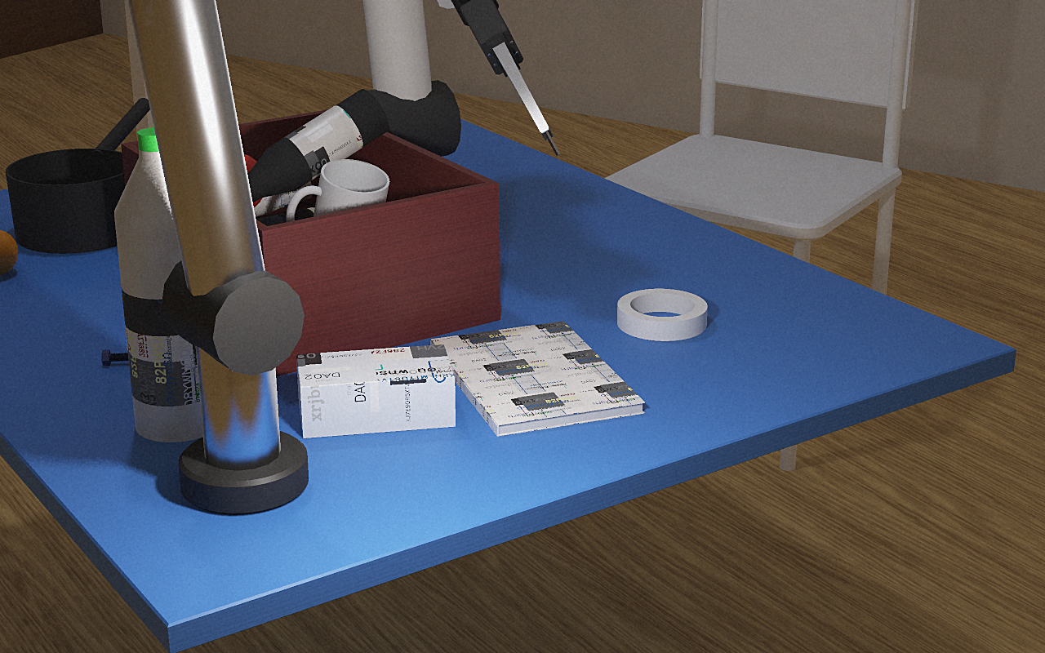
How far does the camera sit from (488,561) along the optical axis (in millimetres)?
2658

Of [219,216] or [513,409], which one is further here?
[513,409]

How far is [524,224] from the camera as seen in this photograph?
230.6 centimetres

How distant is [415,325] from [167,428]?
351 mm

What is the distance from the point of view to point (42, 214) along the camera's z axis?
217.7 cm

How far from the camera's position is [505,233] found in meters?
2.268

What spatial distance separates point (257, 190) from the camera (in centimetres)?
195.2

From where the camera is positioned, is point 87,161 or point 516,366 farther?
point 87,161

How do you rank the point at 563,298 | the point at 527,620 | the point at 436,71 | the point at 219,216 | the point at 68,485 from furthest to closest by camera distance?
the point at 436,71, the point at 527,620, the point at 563,298, the point at 68,485, the point at 219,216

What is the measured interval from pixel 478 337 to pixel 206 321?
1.596 feet

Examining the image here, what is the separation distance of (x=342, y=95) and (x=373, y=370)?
12.443ft

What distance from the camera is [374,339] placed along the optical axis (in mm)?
1888

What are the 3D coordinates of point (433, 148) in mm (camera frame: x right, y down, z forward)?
(-121, -240, 2249)

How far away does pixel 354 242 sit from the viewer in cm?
183.1

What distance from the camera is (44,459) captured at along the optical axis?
1644 millimetres

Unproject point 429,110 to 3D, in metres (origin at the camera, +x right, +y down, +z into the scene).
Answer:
(-0.125, -0.289, 2.225)

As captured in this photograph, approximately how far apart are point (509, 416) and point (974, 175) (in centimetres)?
312.4
